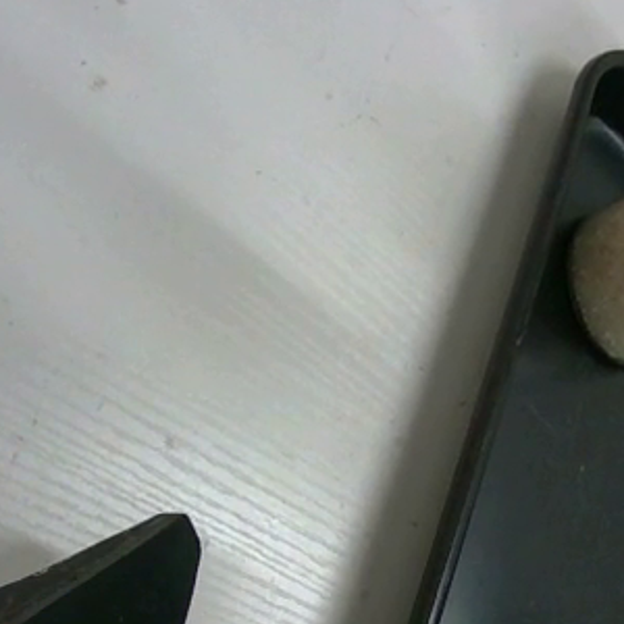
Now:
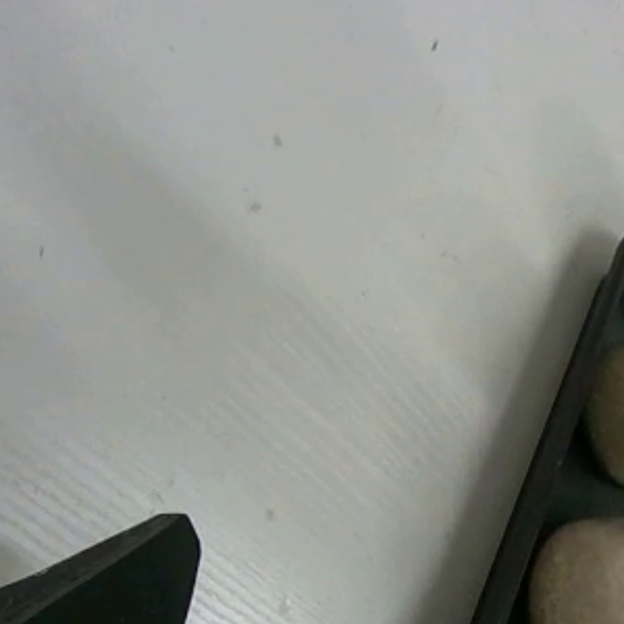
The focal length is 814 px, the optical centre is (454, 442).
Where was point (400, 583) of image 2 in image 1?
[347, 507]
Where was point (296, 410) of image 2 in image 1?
[189, 324]
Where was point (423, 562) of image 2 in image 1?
[374, 480]
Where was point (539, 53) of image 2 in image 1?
out of view
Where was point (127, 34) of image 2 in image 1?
out of view
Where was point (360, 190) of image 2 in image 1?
[243, 44]
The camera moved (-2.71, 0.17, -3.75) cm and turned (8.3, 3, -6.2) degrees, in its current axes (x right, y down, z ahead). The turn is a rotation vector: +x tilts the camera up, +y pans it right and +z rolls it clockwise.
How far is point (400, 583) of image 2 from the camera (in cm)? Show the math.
Match in image 1: (347, 507)
Lens distortion: small
With the camera's turn undone = (347, 507) rotated by (-8.3, -3, 6.2) degrees = (287, 614)
Parallax in x = 287 - 400 = -113 px
Pixels from centre = 287 - 454 = -167 px
Depth = (focal length * move right - pixels from centre * move ahead) / parallax = (814 * (-2.71) - (-167) * (-3.75)) / (-113) = (-2205.94 - 626.25) / (-113) = -2832.19 / (-113) = 25.1 cm
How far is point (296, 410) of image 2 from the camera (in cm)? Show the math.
Match in image 1: (189, 324)
Lens distortion: small
With the camera's turn undone = (189, 324) rotated by (-8.3, -3, 6.2) degrees = (153, 411)
Parallax in x = 153 - 296 = -143 px
Pixels from centre = 153 - 454 = -301 px
Depth = (focal length * move right - pixels from centre * move ahead) / parallax = (814 * (-2.71) - (-301) * (-3.75)) / (-143) = (-2205.94 - 1128.75) / (-143) = -3334.69 / (-143) = 23.3 cm
